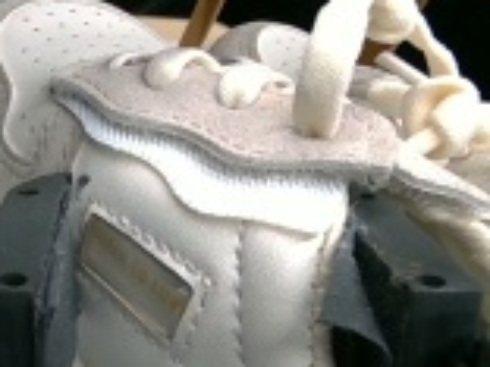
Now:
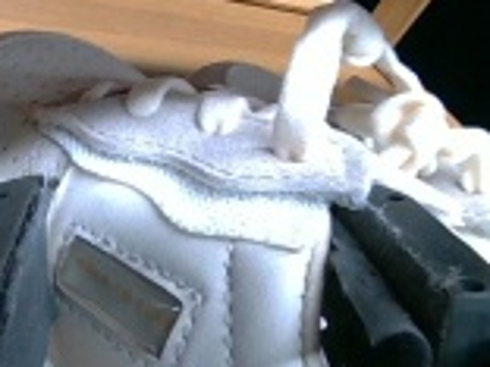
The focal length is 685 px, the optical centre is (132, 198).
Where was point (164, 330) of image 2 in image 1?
moved
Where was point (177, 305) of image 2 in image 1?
moved
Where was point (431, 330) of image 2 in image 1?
on the gripper
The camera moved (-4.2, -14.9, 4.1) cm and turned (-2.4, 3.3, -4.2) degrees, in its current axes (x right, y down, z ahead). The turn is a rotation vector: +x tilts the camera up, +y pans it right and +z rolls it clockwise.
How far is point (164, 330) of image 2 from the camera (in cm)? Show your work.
Match in image 1: it moved, so can't triangulate
Depth ≈ 9.1 cm
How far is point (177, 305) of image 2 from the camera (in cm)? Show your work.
Match in image 1: it moved, so can't triangulate
Depth ≈ 9.1 cm
